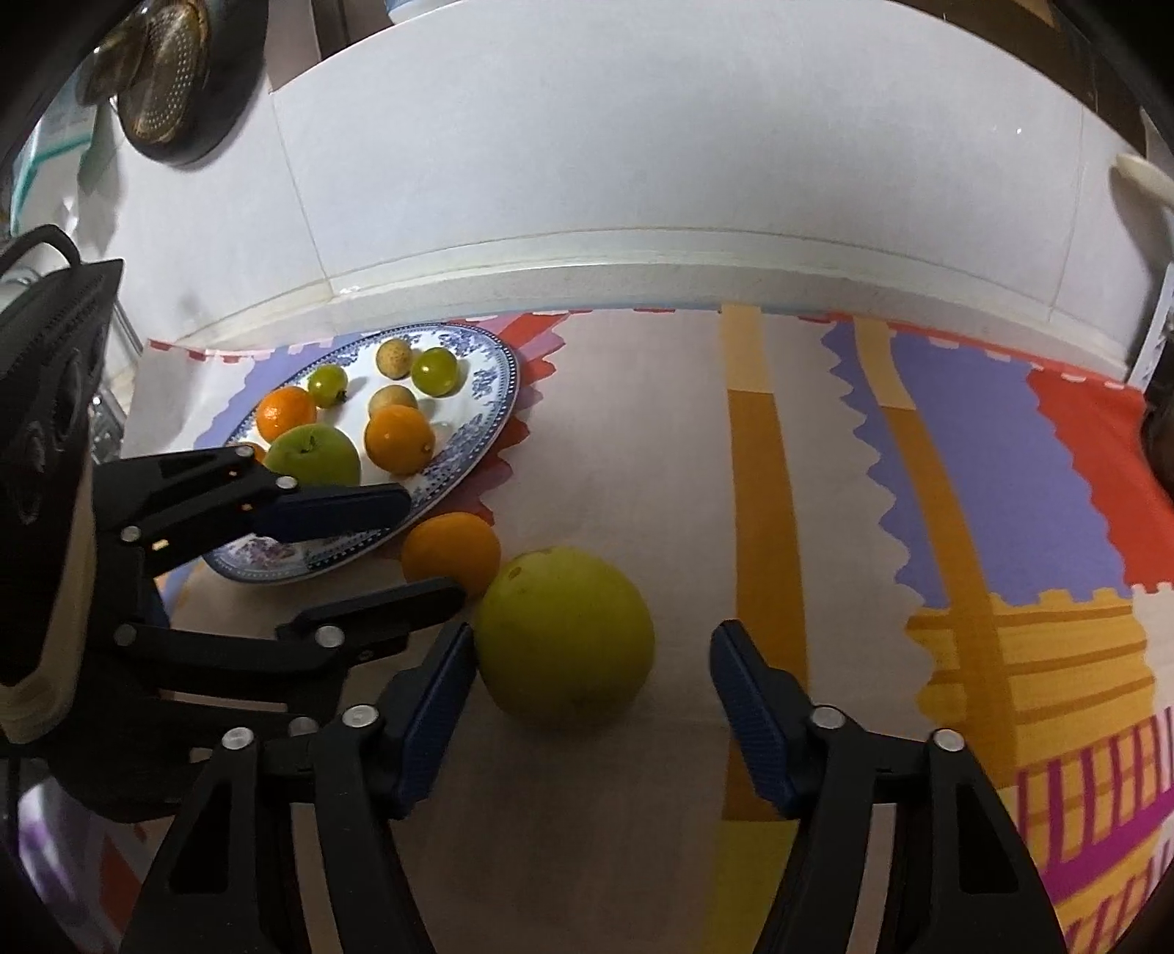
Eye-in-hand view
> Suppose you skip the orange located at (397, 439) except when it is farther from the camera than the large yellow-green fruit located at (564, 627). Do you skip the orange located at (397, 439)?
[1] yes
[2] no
2
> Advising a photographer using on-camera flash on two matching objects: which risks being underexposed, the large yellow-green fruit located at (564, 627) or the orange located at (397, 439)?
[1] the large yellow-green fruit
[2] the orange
2
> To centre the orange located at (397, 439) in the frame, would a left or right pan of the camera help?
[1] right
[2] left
2
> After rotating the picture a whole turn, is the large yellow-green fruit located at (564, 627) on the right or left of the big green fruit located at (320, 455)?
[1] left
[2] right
2
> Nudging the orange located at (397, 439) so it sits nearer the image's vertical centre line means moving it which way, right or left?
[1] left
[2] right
2
